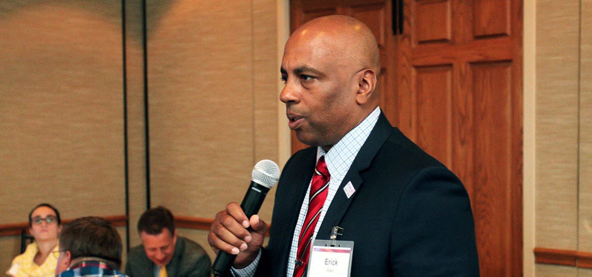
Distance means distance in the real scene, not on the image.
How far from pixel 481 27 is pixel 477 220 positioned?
1.15 meters

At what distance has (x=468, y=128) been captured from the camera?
3.73 m

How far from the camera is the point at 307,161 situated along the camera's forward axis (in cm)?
169

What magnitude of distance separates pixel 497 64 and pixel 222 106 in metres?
2.31

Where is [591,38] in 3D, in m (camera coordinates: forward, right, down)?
(3.28, 1.57, -0.53)

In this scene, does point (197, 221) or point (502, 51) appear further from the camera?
point (197, 221)

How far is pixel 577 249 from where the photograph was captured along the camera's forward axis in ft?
11.0

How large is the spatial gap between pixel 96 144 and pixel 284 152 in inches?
71.9

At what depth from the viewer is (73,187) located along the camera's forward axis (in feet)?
17.3

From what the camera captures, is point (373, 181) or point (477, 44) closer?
point (373, 181)

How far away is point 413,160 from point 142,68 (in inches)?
181

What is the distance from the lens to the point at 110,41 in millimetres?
5461

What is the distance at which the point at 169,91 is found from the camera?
17.9 feet

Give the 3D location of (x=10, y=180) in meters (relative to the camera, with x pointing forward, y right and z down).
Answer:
(4.88, -2.26, 0.34)

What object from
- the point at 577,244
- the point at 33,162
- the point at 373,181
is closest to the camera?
the point at 373,181

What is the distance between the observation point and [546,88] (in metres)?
3.44

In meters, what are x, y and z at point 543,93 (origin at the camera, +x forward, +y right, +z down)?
(3.45, 1.38, -0.25)

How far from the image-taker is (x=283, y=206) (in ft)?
5.34

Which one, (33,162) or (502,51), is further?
(33,162)

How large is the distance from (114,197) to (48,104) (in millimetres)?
999

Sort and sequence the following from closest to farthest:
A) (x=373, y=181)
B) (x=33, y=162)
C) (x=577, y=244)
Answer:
(x=373, y=181), (x=577, y=244), (x=33, y=162)

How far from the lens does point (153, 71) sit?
555 centimetres

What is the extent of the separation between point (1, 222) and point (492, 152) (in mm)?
3694
